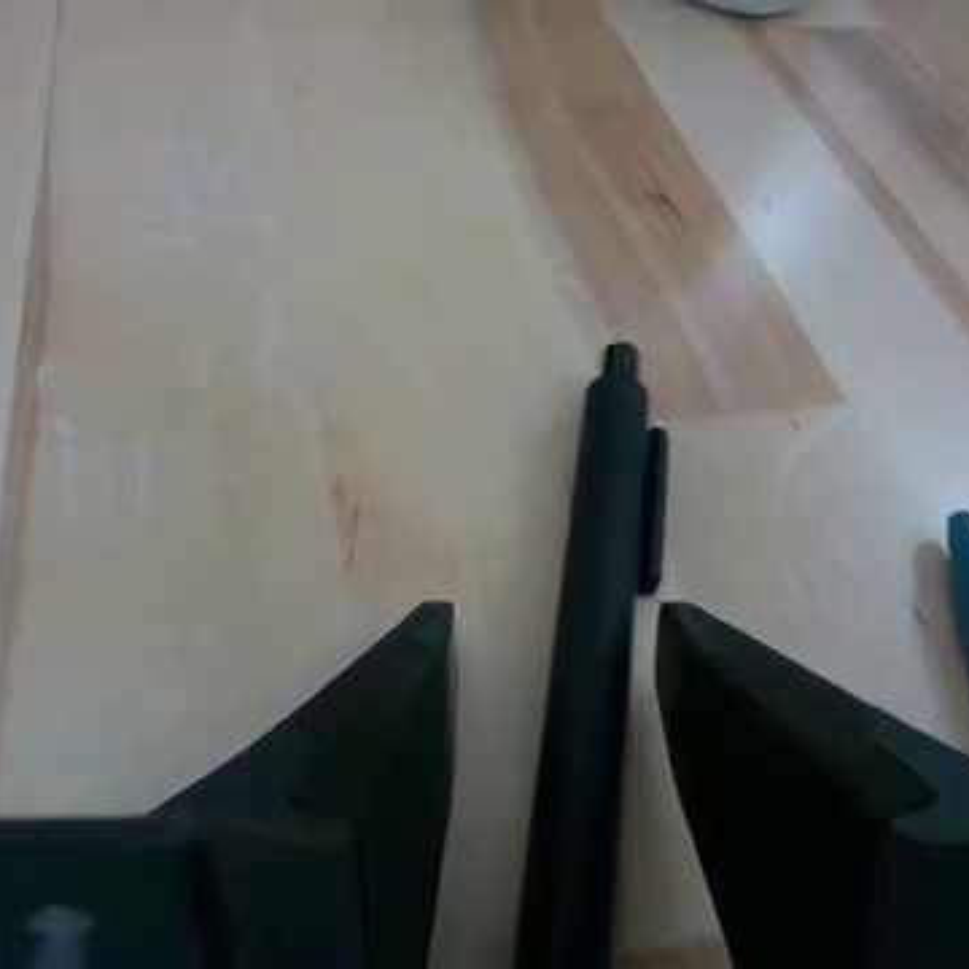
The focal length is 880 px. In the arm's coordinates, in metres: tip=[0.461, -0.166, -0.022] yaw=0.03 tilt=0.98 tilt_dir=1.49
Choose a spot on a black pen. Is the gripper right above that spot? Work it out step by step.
Black pen: at (588, 647)
Spot straight below the gripper: (554, 644)
Error right in the image ≈ 0.004 m
Error up in the image ≈ -0.001 m
Image right, in the arm's axes = (cos(yaw), sin(yaw)) = (cos(0.03), sin(0.03)) = (1.000, 0.030)
Image up, in the arm's axes = (-sin(yaw), cos(yaw)) = (-0.030, 1.000)
Move = error right × image right + error up × image up = 0.004 × (1.000, 0.030) + (-0.001) × (-0.030, 1.000) = (0.004, -0.001) m
Target = tip + move = (0.461, -0.166) + (0.004, -0.001) = (0.465, -0.167) m
Length of the move = √(0.004² + (-0.001)²) = 0.004 m
Lined up (within 0.02 m)? 0.004 < 0.02, so yes
